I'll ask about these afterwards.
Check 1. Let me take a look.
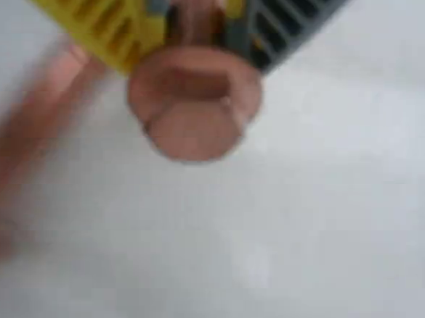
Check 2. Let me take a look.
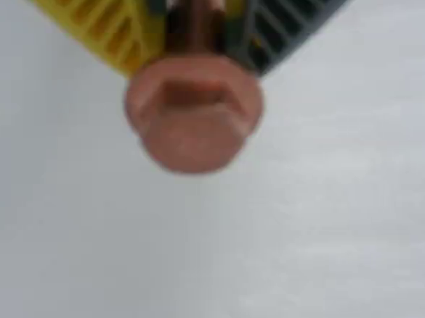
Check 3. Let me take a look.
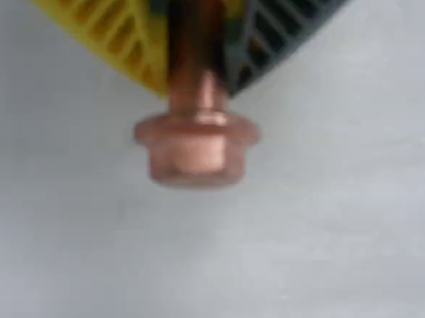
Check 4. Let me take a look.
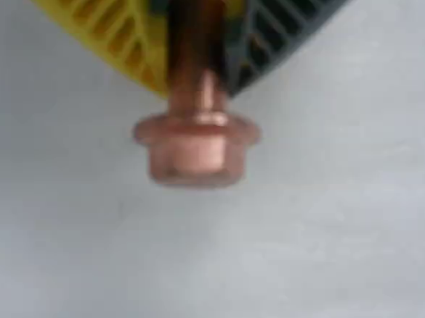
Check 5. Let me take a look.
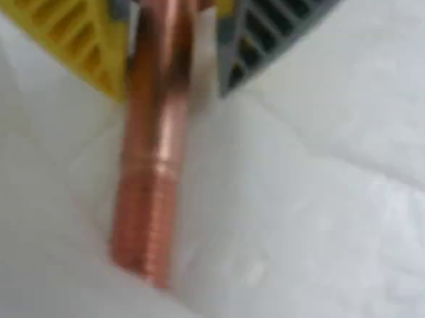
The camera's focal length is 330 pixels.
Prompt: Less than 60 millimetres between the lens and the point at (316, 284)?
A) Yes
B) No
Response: B) No

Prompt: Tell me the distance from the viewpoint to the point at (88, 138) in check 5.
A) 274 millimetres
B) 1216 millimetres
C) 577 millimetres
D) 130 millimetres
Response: D) 130 millimetres

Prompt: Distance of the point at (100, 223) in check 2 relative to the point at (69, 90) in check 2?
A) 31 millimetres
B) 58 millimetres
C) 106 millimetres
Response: C) 106 millimetres

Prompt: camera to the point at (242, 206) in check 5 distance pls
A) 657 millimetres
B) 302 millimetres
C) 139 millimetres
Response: C) 139 millimetres

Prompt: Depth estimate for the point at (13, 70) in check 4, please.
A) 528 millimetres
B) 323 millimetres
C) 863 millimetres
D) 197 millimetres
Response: D) 197 millimetres

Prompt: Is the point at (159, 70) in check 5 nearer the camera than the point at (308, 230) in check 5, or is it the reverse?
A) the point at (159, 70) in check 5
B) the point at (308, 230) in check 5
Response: A) the point at (159, 70) in check 5

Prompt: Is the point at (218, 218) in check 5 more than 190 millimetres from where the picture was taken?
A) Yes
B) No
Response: B) No

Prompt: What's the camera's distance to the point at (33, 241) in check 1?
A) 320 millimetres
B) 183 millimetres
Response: B) 183 millimetres

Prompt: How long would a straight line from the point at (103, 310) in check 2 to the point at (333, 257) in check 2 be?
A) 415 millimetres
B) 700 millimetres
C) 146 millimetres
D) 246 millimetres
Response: C) 146 millimetres

